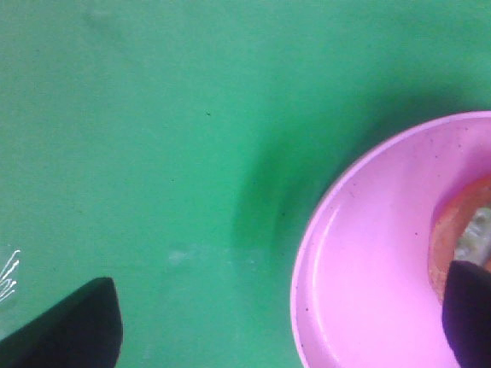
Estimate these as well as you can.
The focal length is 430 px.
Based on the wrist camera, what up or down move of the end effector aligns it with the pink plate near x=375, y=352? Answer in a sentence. Go 11.7 centimetres down.
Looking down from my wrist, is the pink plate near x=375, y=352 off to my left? no
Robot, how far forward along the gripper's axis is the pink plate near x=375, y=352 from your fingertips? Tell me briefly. 11.0 centimetres along the approach axis.
